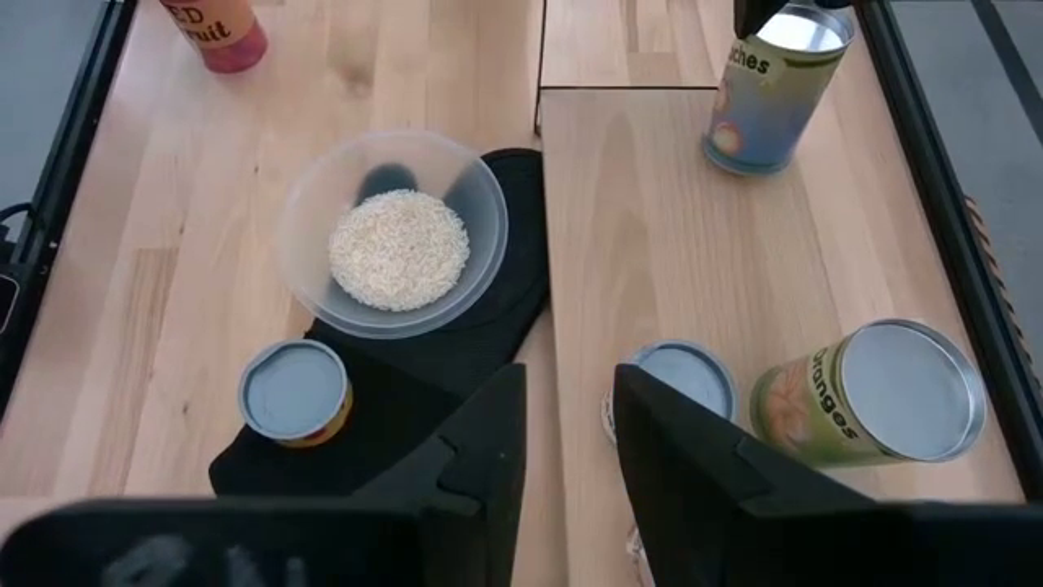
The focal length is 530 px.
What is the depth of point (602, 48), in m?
0.504
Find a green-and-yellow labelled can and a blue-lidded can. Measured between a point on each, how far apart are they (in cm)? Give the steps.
Green-and-yellow labelled can: at (874, 401), depth ≈ 24.9 cm
Blue-lidded can: at (784, 62), depth ≈ 31.4 cm
Offset across the image ≈ 19.0 cm
Depth offset = 31.4 − 24.9 = 6.5 cm
Distance = √(offset across the image² + depth offset²) = √(19.0² + 6.5²) = 20.1 cm
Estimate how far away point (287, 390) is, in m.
0.336
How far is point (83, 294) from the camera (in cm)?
40.3
